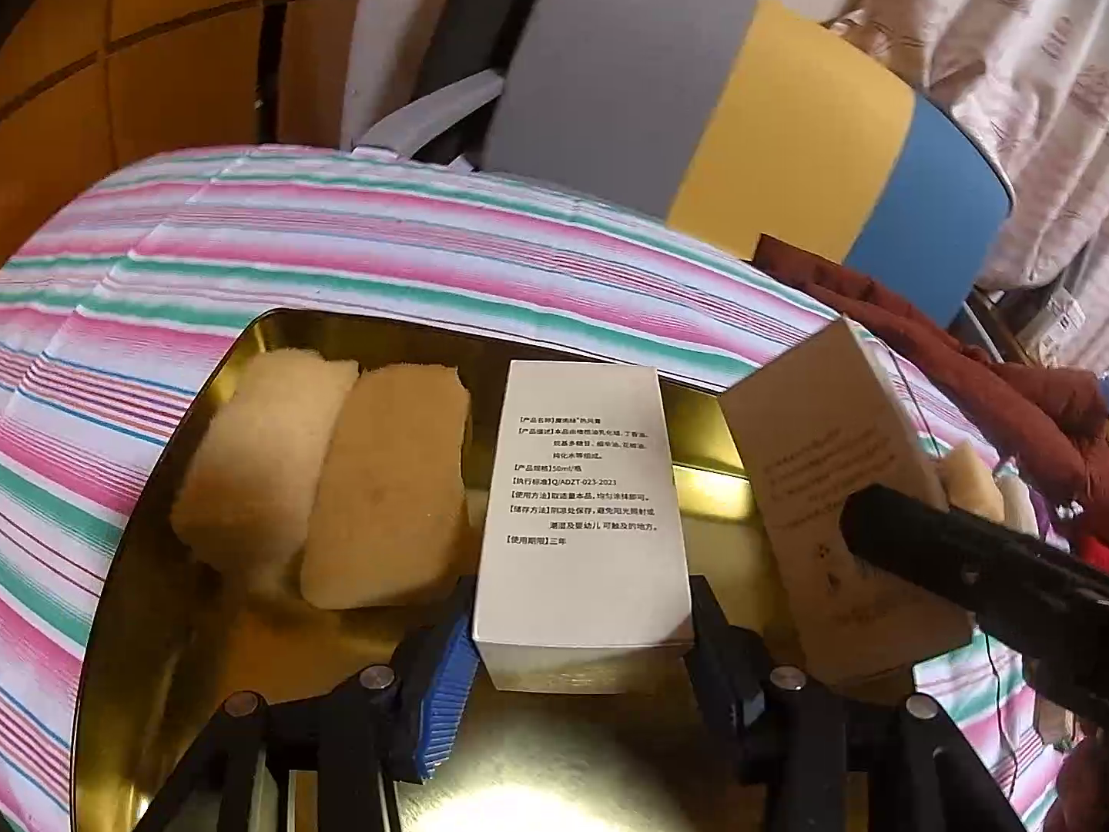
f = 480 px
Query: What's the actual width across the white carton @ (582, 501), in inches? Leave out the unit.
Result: 1.9
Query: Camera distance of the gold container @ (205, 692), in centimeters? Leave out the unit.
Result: 11.2
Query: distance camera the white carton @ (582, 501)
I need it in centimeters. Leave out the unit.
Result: 12.0
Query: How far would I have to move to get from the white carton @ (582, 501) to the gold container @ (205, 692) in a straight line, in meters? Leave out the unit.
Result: 0.150
